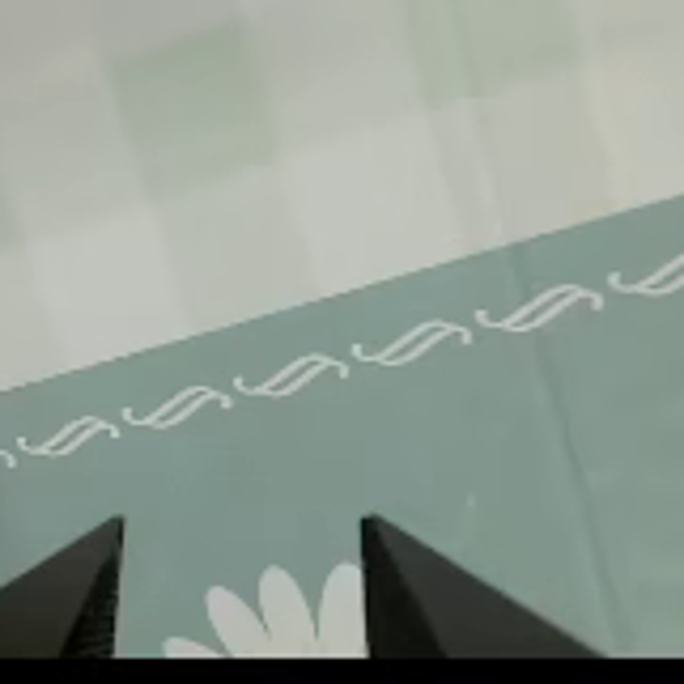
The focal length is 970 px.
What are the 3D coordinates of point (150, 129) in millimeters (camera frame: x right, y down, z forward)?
(-53, -59, 268)

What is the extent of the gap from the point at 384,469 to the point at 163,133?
11.3 cm

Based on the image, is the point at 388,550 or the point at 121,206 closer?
the point at 388,550

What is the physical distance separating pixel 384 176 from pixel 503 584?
0.392 feet

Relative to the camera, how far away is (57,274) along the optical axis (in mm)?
277

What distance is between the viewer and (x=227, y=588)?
289 millimetres

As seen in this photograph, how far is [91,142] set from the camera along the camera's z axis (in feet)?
0.884

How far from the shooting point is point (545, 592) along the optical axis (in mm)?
281

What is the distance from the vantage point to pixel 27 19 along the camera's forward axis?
10.43 inches

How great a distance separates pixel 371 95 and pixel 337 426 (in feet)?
0.300

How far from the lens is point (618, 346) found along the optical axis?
10.56 inches

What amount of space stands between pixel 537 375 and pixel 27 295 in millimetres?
147

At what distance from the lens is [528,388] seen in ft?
0.892

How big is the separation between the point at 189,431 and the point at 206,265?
49 mm

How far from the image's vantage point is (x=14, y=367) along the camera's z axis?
283mm

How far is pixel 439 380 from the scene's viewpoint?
0.273 m

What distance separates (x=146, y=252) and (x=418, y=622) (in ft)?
0.500

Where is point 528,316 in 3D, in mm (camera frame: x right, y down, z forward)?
(50, -7, 269)

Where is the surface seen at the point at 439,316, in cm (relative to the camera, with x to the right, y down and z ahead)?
(2.6, -0.7, 27.0)

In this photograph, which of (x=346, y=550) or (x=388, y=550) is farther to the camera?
(x=346, y=550)
